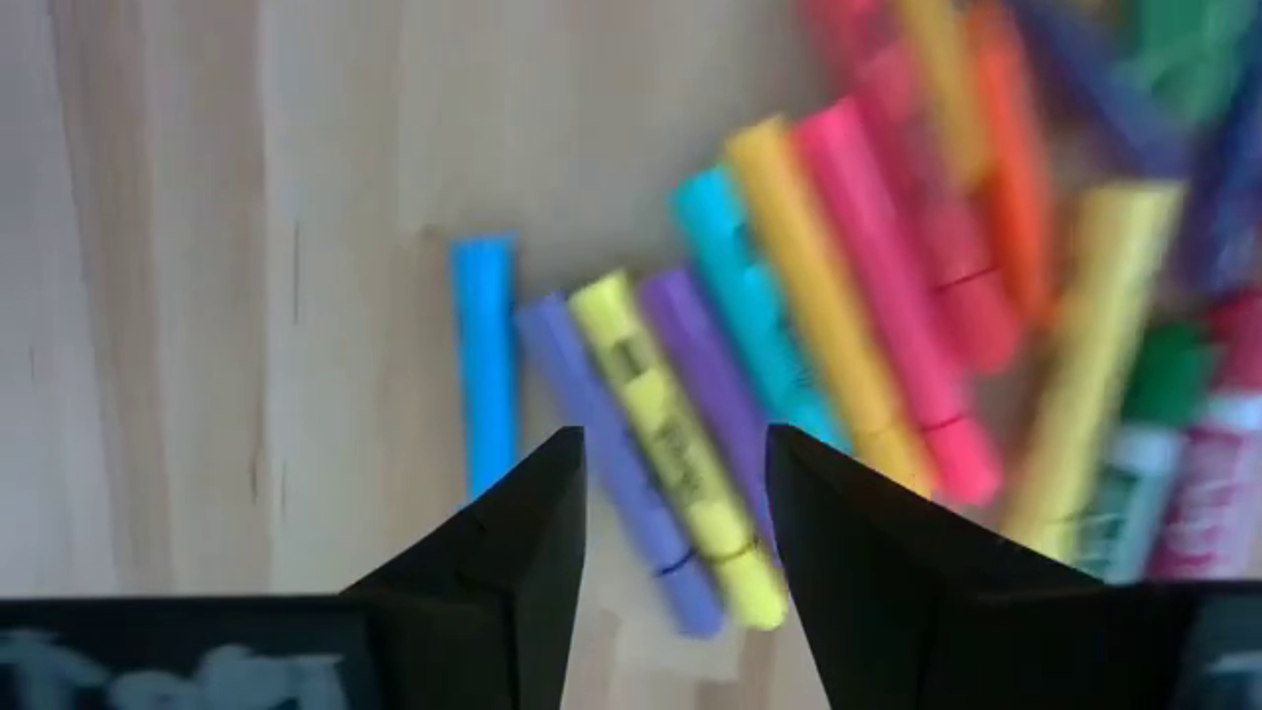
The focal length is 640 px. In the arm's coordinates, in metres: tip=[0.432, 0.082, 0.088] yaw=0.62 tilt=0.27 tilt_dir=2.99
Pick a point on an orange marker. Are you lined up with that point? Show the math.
Orange marker: pixel (1018, 186)
Going straight down, the gripper lands at: (715, 369)
Offset right in the image ≈ 0.075 m
Offset up in the image ≈ 0.051 m
Image right, in the arm's axes = (cos(yaw), sin(yaw)) = (cos(0.62), sin(0.62)) = (0.814, 0.581)
Image up, in the arm's axes = (-sin(yaw), cos(yaw)) = (-0.581, 0.814)
Move = offset right · image right + offset up · image up = 0.075 · (0.814, 0.581) + 0.051 · (-0.581, 0.814) = (0.031, 0.085) m
New position = tip + move = (0.432, 0.082) + (0.031, 0.085) = (0.463, 0.167) m
Length of the move = √(0.031² + 0.085²) = 0.090 m
Lined up (within 0.02 m)? 0.090 ≥ 0.02, so no
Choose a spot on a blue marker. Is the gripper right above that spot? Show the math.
Blue marker: pixel (734, 273)
Going straight down, the gripper lands at: (715, 369)
Offset right in the image ≈ 0.005 m
Offset up in the image ≈ 0.027 m
Image right, in the arm's axes = (cos(yaw), sin(yaw)) = (cos(0.62), sin(0.62)) = (0.814, 0.581)
Image up, in the arm's axes = (-sin(yaw), cos(yaw)) = (-0.581, 0.814)
Move = offset right · image right + offset up · image up = 0.005 · (0.814, 0.581) + 0.027 · (-0.581, 0.814) = (-0.012, 0.025) m
New position = tip + move = (0.432, 0.082) + (-0.012, 0.025) = (0.420, 0.107) m
Length of the move = √((-0.012)² + 0.025²) = 0.028 m
Lined up (within 0.02 m)? 0.028 ≥ 0.02, so no
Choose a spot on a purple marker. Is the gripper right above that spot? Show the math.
Purple marker: pixel (545, 326)
Going straight down, the gripper lands at: (715, 369)
Offset right in the image ≈ -0.050 m
Offset up in the image ≈ 0.011 m
Image right, in the arm's axes = (cos(yaw), sin(yaw)) = (cos(0.62), sin(0.62)) = (0.814, 0.581)
Image up, in the arm's axes = (-sin(yaw), cos(yaw)) = (-0.581, 0.814)
Move = offset right · image right + offset up · image up = -0.050 · (0.814, 0.581) + 0.011 · (-0.581, 0.814) = (-0.047, -0.020) m
New position = tip + move = (0.432, 0.082) + (-0.047, -0.020) = (0.385, 0.062) m
Length of the move = √((-0.047)² + (-0.020)²) = 0.051 m
Lined up (within 0.02 m)? 0.051 ≥ 0.02, so no
